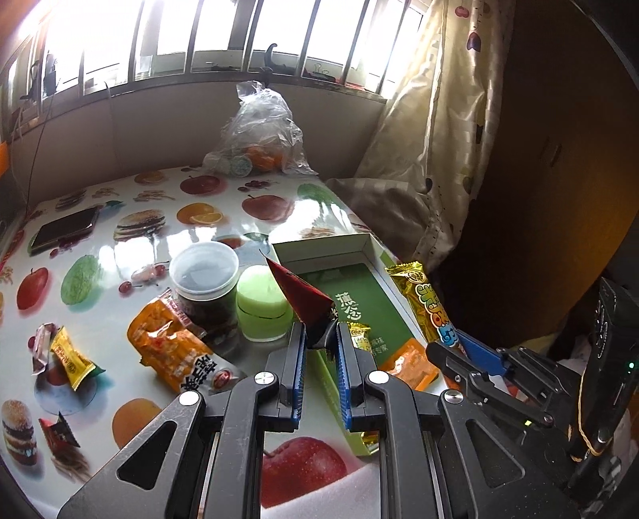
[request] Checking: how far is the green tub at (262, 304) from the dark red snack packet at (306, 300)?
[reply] It's about 0.095 m.
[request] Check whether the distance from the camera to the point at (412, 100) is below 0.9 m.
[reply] Yep.
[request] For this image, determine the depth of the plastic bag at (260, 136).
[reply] 0.423 m, roughly.
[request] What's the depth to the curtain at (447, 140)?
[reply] 0.532 m.
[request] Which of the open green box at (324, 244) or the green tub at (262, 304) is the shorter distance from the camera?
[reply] Pretty sure it's the green tub.
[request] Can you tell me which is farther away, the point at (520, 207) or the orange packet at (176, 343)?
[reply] Probably the point at (520, 207).
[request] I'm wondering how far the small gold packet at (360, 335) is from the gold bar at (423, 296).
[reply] ~0.087 m
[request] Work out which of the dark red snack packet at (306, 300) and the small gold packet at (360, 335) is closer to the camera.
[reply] The dark red snack packet is the nearer one.
